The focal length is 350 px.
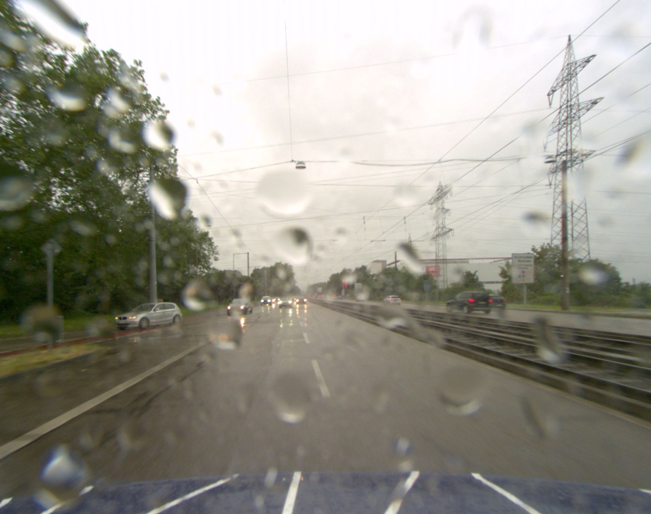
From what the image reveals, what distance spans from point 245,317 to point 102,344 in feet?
46.2

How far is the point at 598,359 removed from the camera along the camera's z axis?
8.49m

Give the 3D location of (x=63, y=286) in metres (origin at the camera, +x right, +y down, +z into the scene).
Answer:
(-21.72, 2.39, 26.97)

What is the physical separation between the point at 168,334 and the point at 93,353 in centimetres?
608

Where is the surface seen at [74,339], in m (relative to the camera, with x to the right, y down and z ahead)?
(-11.55, 3.73, 14.71)

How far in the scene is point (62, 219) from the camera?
65.8 feet

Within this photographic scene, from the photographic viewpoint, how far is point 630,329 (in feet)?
49.9

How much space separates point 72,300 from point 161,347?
2207 centimetres

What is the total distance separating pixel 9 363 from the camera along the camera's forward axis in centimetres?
771

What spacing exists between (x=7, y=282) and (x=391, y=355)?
26207 mm

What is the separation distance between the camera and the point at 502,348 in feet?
35.9

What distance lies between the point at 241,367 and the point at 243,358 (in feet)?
3.30

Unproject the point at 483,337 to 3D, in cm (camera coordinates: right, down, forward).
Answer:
(577, 302, 1313)

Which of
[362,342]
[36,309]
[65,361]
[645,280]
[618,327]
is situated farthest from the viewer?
[645,280]

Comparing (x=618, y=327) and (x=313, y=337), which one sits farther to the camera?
(x=618, y=327)

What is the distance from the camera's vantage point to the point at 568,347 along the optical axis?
1048cm

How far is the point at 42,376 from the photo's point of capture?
704 cm

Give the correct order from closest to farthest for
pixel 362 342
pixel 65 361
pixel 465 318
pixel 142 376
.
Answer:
pixel 142 376 → pixel 65 361 → pixel 362 342 → pixel 465 318

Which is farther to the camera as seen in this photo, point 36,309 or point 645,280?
point 645,280

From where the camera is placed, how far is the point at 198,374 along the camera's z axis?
7177 mm

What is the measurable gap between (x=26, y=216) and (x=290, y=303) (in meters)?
30.3

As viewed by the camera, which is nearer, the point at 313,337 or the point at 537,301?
the point at 313,337

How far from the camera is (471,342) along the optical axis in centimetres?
1231
